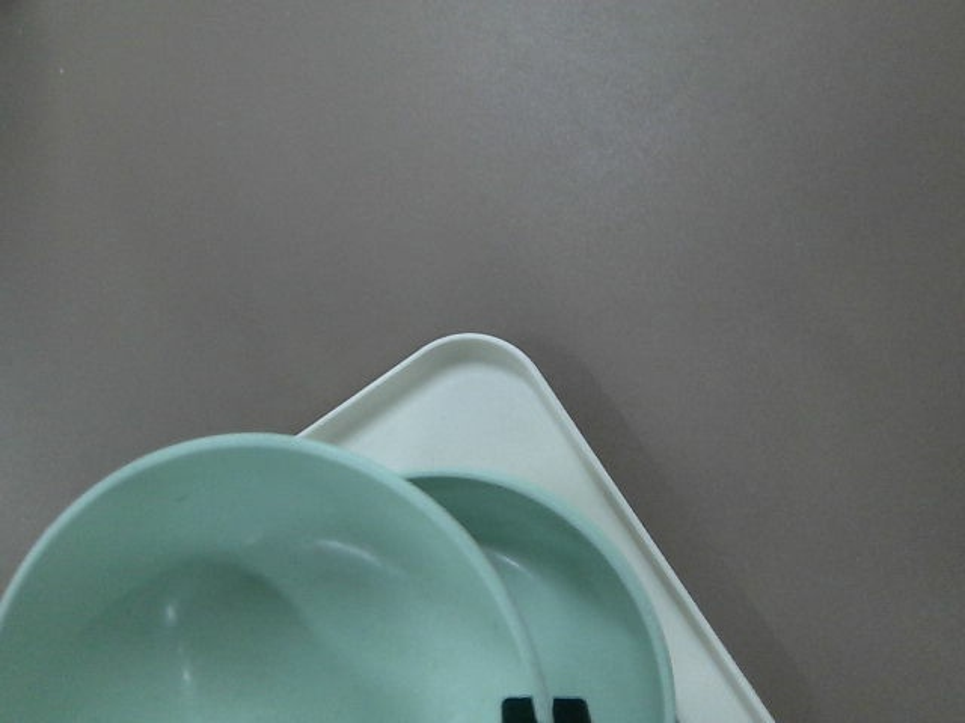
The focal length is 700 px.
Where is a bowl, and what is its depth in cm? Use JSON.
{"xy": [243, 579], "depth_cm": 20.6}
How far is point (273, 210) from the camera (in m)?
0.321
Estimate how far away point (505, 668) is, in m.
0.189
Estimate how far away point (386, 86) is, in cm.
31.7
